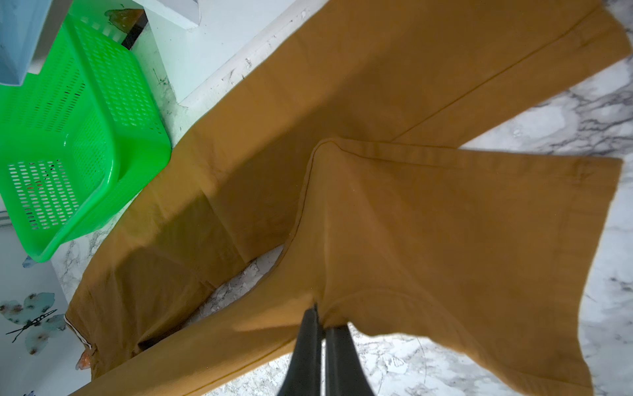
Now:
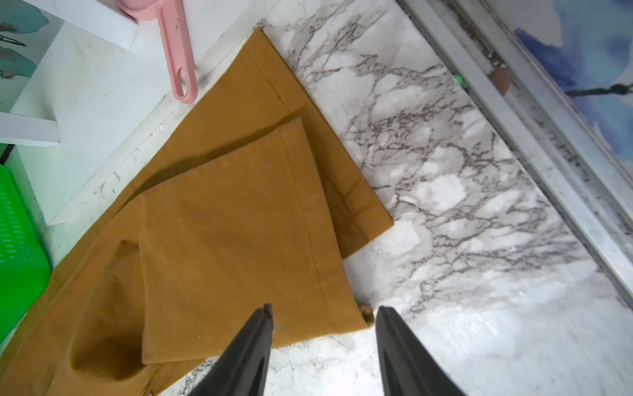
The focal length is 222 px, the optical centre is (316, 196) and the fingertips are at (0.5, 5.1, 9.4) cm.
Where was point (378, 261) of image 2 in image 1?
[514, 143]
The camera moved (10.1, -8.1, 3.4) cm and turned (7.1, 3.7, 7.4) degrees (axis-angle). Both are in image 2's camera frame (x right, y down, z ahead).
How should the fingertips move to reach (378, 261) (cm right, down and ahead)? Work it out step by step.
In image 1: (514, 143)
Lens distortion: small, but non-square pixels can throw off triangulation
Estimated depth ≈ 16.4 cm
Right of the camera ≈ 4.5 cm
Down from the camera ≈ 4.4 cm
From the fingertips = (right, down, depth) - fingertips = (4.5, 4.4, 16.4) - (0.5, 5.1, 9.4) = (4.0, -0.7, 7.0) cm
Would closing now pinch that exact spot? no
